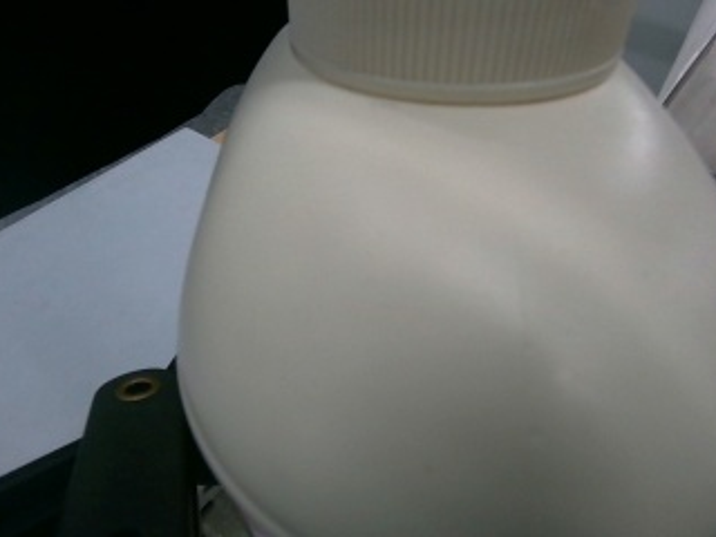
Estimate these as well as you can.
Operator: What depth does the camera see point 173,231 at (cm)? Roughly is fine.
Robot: 34 cm
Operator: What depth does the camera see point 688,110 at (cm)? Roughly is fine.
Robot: 154 cm
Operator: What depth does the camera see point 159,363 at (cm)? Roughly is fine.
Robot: 28 cm
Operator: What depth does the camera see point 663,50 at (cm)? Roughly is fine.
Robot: 124 cm
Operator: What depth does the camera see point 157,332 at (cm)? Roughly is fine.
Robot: 29 cm
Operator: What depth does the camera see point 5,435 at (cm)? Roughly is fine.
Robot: 25 cm
